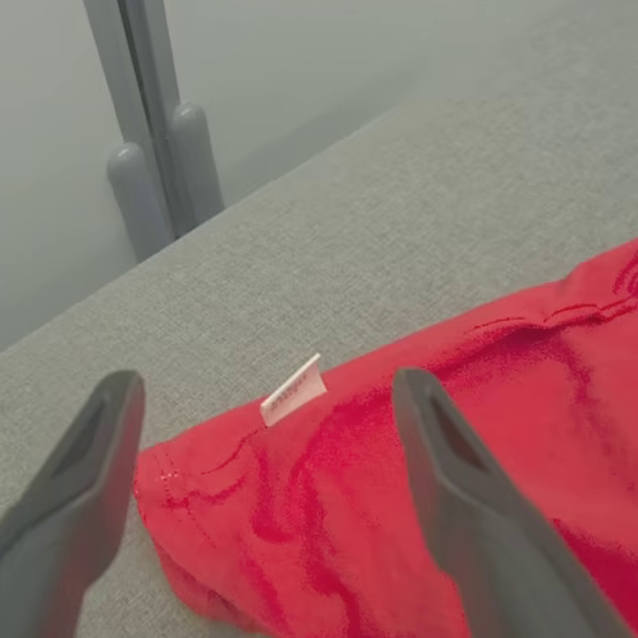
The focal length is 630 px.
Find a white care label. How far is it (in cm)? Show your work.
Pixel: (303, 388)
Endpoints: (264, 423), (320, 372)
Span in the image = sqrt((320 - 264)^2 + (423 - 372)^2) = 76 px
Physical span: about 2.7 cm
Distance = focal length * physical span / span in the image = 630 * 2.7 / 76 = 22.4 cm
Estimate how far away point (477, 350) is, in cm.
23.4
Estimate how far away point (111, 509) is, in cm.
8.5
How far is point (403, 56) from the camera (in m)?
0.751
